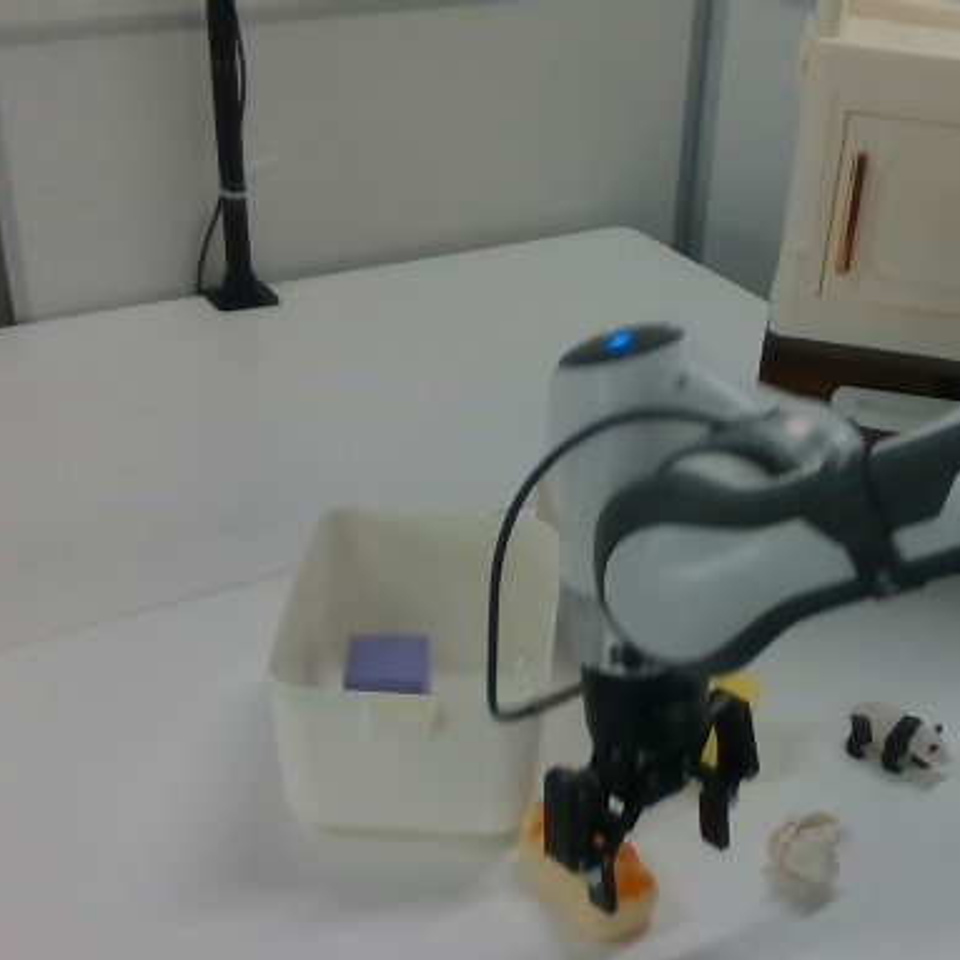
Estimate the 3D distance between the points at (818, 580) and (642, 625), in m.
0.087
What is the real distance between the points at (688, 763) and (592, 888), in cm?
9.5
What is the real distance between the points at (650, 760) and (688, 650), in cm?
21.1
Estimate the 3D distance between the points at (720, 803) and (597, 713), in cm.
12.8
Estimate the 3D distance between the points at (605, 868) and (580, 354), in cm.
31.2
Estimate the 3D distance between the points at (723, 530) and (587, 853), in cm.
28.8
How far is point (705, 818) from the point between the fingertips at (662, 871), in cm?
4.6
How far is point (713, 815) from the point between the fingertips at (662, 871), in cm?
4.7
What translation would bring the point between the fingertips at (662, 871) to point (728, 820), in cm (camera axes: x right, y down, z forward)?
4.1, -3.0, 0.9
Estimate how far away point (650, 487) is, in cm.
69.5
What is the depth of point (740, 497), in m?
0.673
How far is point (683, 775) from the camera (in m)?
0.924
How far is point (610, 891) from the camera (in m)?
0.915
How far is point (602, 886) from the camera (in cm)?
91.6
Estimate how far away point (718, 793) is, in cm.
95.9
